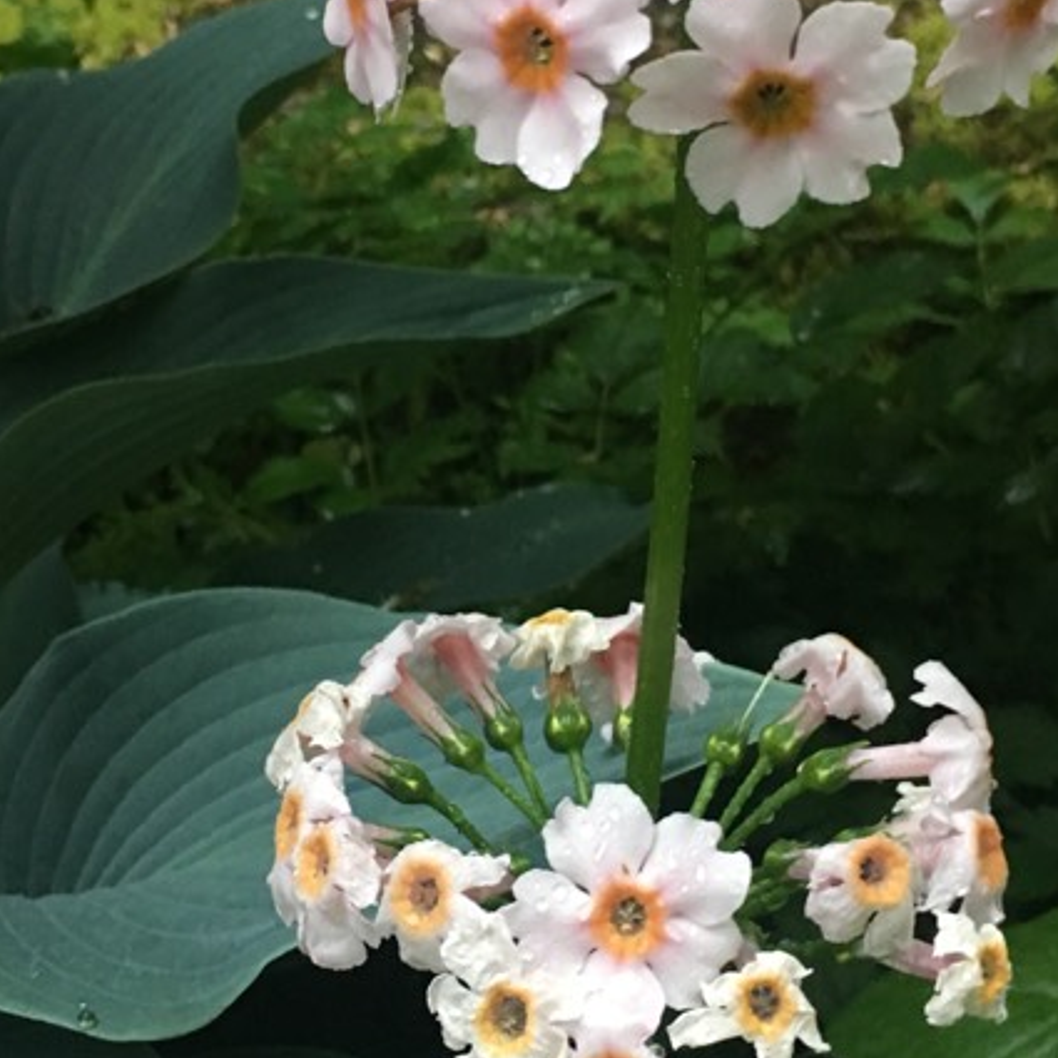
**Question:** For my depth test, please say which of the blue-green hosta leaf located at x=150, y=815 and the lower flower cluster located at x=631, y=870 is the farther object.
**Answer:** Farther: the blue-green hosta leaf

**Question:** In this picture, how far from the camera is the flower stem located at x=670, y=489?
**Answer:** Roughly 321 millimetres from the viewpoint.

